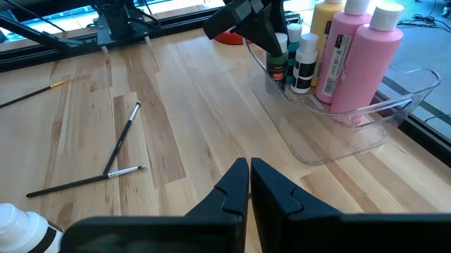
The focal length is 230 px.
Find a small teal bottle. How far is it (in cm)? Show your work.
Position in the image: (294, 27)
Endpoints: (293, 83), (294, 23)
Apparent span = sqrt((294 - 293)^2 + (83 - 23)^2) = 60 px
True span ≈ 10.0 cm
Depth = focal length * true span / apparent span = 230 * 10.0 / 60 = 38.3 cm
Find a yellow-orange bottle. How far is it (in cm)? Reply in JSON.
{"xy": [318, 22], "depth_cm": 34.7}
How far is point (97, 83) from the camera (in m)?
0.478
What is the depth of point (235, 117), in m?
0.384
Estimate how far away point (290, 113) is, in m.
0.382
